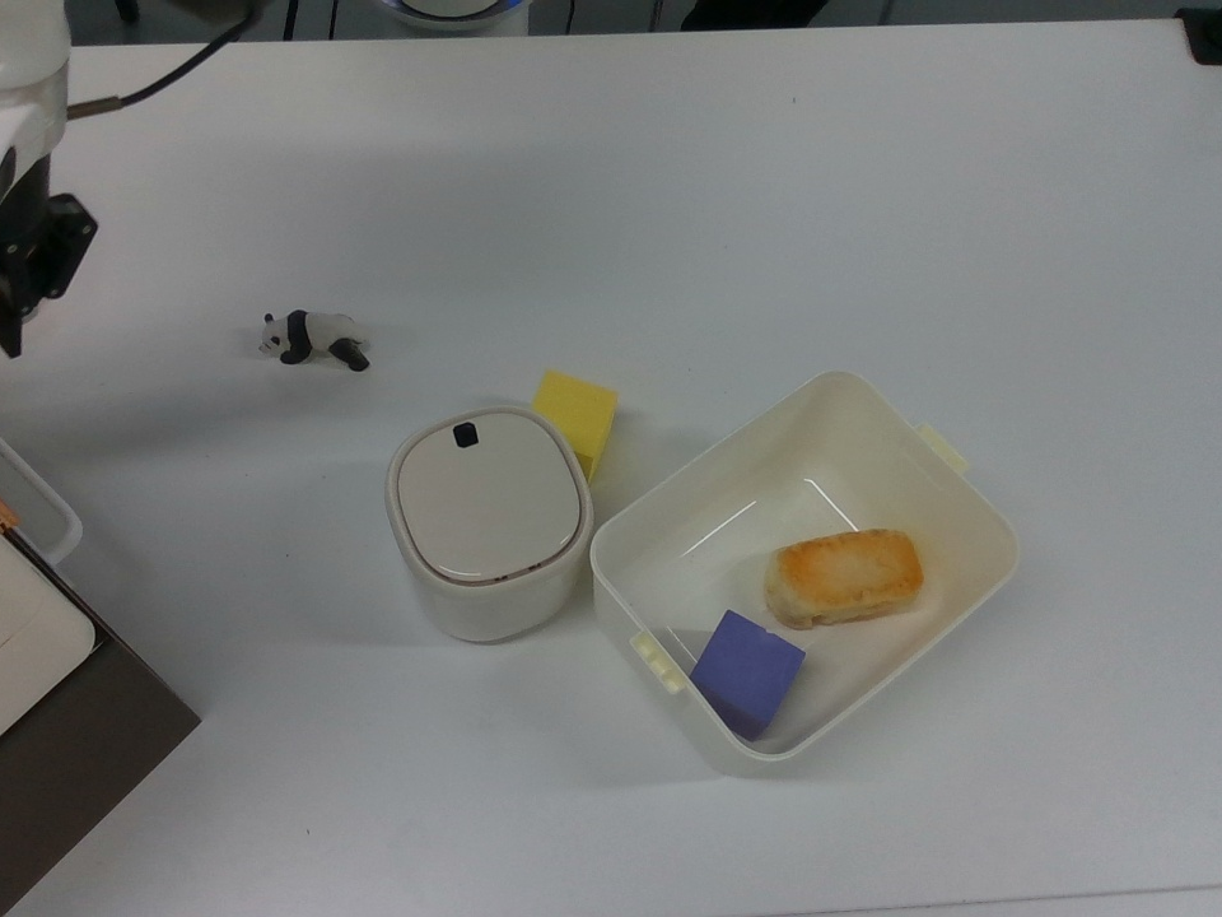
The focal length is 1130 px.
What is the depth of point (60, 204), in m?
0.65
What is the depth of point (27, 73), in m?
0.51
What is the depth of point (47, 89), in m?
0.53
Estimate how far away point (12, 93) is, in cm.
51.3
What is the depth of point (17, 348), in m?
0.70
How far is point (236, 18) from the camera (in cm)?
56.8
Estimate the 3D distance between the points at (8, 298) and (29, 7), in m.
0.23
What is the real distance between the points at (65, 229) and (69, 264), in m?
0.02
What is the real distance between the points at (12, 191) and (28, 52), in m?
0.08
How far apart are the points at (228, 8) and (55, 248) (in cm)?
19.8
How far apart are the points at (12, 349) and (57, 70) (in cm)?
22.5
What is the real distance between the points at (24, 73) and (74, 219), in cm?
15.3
